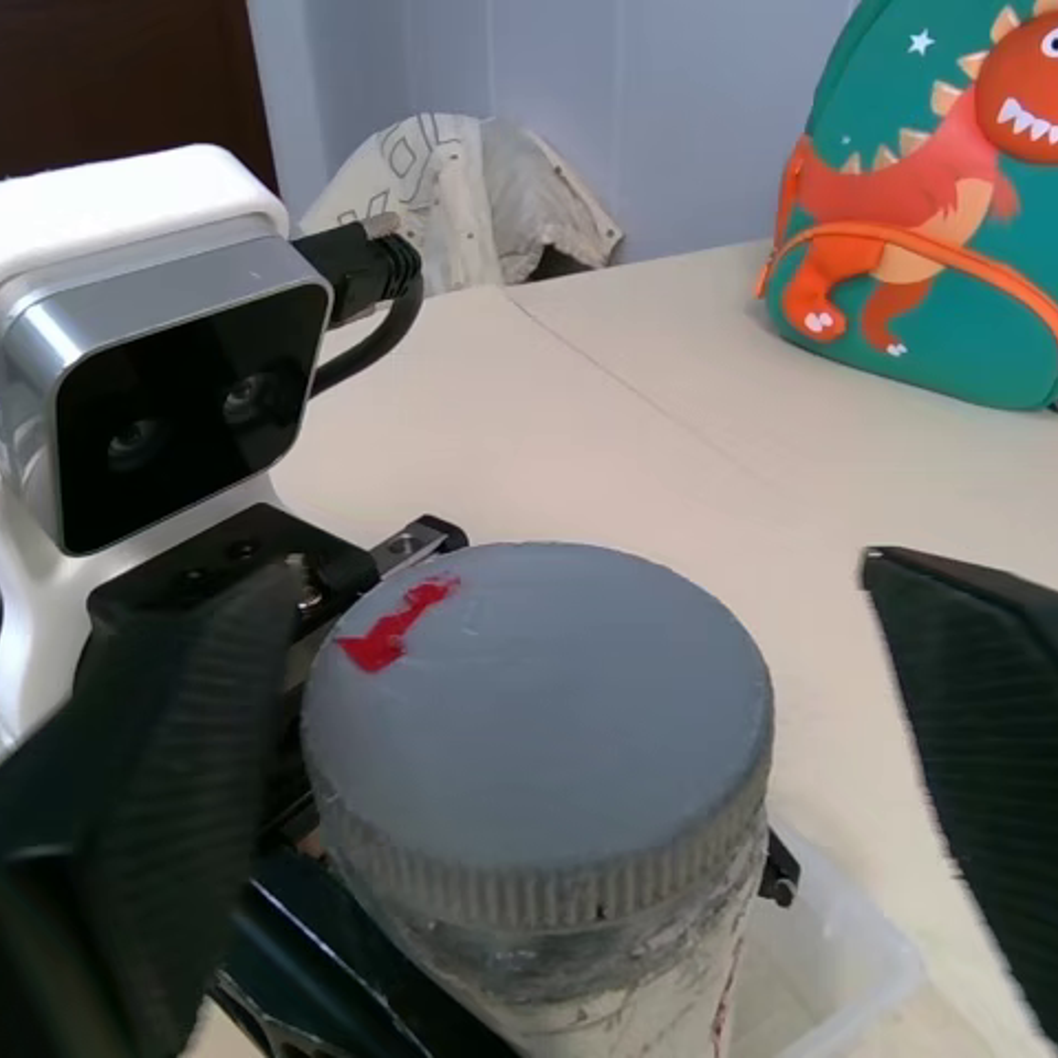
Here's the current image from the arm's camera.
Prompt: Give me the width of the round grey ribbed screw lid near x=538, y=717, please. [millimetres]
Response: To fit around the round grey ribbed screw lid near x=538, y=717, the fingers should spread 44 millimetres.

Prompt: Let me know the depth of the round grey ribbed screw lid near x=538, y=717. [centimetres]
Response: Looking through the camera, the round grey ribbed screw lid near x=538, y=717 is about 8.3 centimetres away.

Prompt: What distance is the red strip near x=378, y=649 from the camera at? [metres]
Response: Relative to the camera, the red strip near x=378, y=649 sits at a depth of 0.090 metres.

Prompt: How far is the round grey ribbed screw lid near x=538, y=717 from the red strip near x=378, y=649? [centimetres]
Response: The direct distance between the round grey ribbed screw lid near x=538, y=717 and the red strip near x=378, y=649 works out to 1.9 centimetres.

